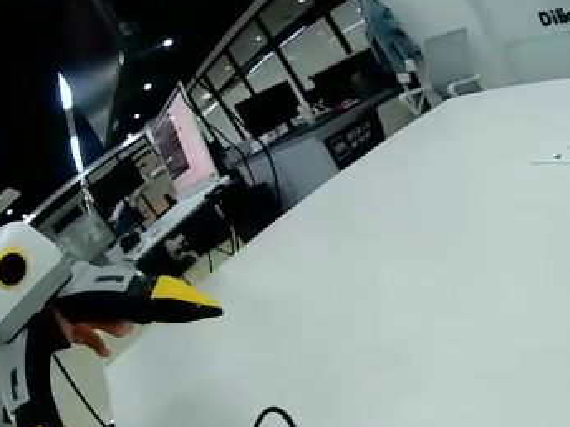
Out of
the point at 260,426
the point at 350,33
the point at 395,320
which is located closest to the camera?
the point at 260,426

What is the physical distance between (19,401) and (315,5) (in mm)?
4136

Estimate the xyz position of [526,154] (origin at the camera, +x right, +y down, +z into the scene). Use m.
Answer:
(0.325, -0.101, 0.399)

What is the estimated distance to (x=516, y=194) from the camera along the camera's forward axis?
329 millimetres

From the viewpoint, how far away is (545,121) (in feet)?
1.545

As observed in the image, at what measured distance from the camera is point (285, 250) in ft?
1.705

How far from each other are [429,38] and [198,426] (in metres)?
2.429

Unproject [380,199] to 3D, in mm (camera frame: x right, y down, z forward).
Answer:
(141, -24, 512)

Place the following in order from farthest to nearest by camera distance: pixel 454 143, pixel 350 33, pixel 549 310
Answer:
1. pixel 350 33
2. pixel 454 143
3. pixel 549 310

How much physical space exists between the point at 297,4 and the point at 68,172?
13.419ft

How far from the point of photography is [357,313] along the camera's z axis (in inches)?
11.57

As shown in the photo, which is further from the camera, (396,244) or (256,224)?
(256,224)

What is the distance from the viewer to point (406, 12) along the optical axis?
2.049 metres

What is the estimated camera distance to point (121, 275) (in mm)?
232

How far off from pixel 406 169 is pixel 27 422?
0.597m

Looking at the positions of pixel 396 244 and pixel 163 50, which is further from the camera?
pixel 163 50

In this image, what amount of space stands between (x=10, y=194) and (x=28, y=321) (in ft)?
16.433

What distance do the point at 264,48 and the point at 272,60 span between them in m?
0.198

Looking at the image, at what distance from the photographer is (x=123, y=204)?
12.264ft

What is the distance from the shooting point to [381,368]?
22.1cm

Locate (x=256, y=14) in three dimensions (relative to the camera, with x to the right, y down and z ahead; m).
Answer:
(-0.366, -2.593, 3.968)

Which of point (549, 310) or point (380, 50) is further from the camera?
point (380, 50)

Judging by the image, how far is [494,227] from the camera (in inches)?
11.72
